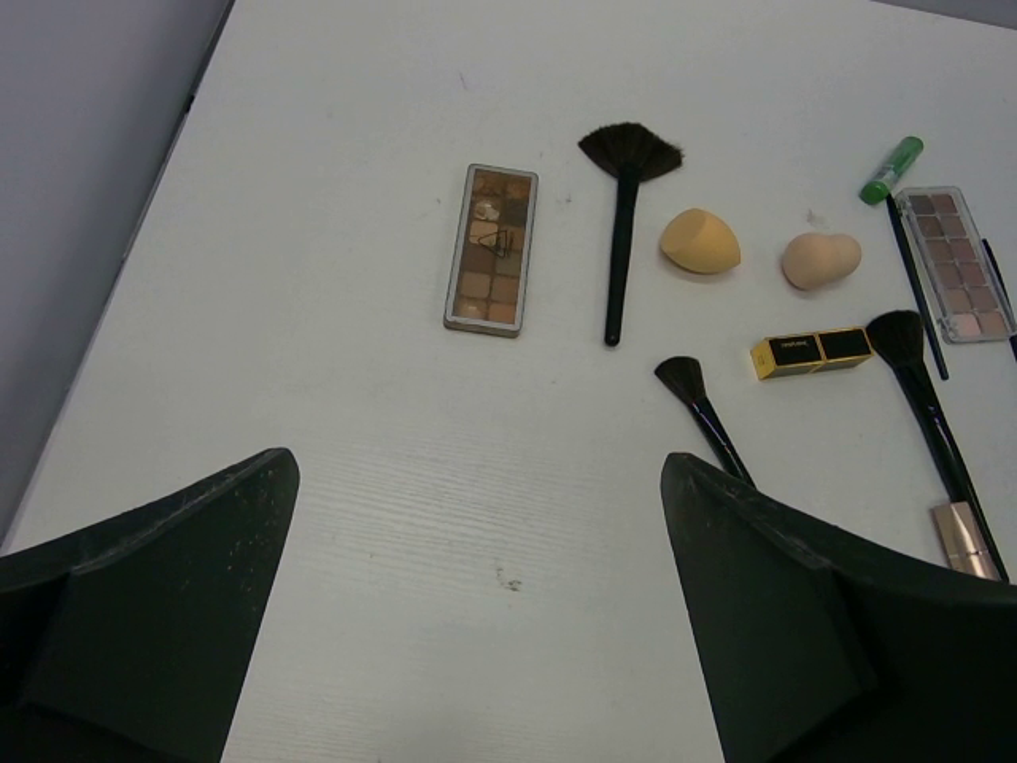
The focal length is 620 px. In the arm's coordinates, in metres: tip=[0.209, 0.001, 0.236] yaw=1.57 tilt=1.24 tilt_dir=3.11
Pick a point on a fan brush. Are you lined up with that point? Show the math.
Fan brush: pixel (895, 333)
Going straight down, the gripper lands at: (453, 556)
Gap right in the picture ≈ 0.301 m
Gap up in the picture ≈ 0.154 m
Picture right, in the arm's axes = (cos(yaw), sin(yaw)) = (cos(1.57), sin(1.57)) = (0.001, 1.000)
Picture up, in the arm's axes = (-sin(yaw), cos(yaw)) = (-1.000, 0.001)
Move = gap right × picture right + gap up × picture up = 0.301 × (0.001, 1.000) + 0.154 × (-1.000, 0.001) = (-0.154, 0.301) m
New position = tip + move = (0.209, 0.001) + (-0.154, 0.301) = (0.055, 0.302) m
Length of the move = √((-0.154)² + 0.301²) = 0.338 m
Lined up (within 0.02 m)? 0.338 ≥ 0.02, so no
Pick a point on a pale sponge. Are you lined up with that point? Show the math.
Pale sponge: pixel (696, 239)
Going straight down, the gripper lands at: (453, 556)
Gap right in the picture ≈ 0.154 m
Gap up in the picture ≈ 0.205 m
Picture right, in the arm's axes = (cos(yaw), sin(yaw)) = (cos(1.57), sin(1.57)) = (0.001, 1.000)
Picture up, in the arm's axes = (-sin(yaw), cos(yaw)) = (-1.000, 0.001)
Move = gap right × picture right + gap up × picture up = 0.154 × (0.001, 1.000) + 0.205 × (-1.000, 0.001) = (-0.205, 0.154) m
New position = tip + move = (0.209, 0.001) + (-0.205, 0.154) = (0.004, 0.155) m
Length of the move = √((-0.205)² + 0.154²) = 0.256 m
Lined up (within 0.02 m)? 0.256 ≥ 0.02, so no
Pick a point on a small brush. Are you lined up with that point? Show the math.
Small brush: pixel (626, 150)
Going straight down, the gripper lands at: (453, 556)
Gap right in the picture ≈ 0.119 m
Gap up in the picture ≈ 0.297 m
Picture right, in the arm's axes = (cos(yaw), sin(yaw)) = (cos(1.57), sin(1.57)) = (0.001, 1.000)
Picture up, in the arm's axes = (-sin(yaw), cos(yaw)) = (-1.000, 0.001)
Move = gap right × picture right + gap up × picture up = 0.119 × (0.001, 1.000) + 0.297 × (-1.000, 0.001) = (-0.297, 0.119) m
New position = tip + move = (0.209, 0.001) + (-0.297, 0.119) = (-0.088, 0.120) m
Length of the move = √((-0.297)² + 0.119²) = 0.320 m
Lined up (within 0.02 m)? 0.320 ≥ 0.02, so no
